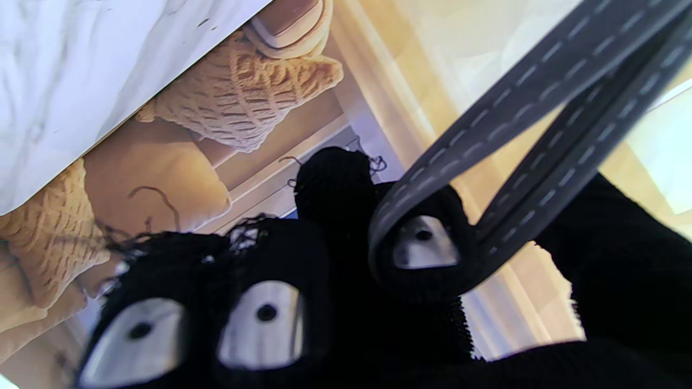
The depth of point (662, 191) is 0.40m.
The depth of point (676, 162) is 0.39m.
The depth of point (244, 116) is 0.43m.
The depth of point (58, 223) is 0.49m.
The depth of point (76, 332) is 0.53m.
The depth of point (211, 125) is 0.44m.
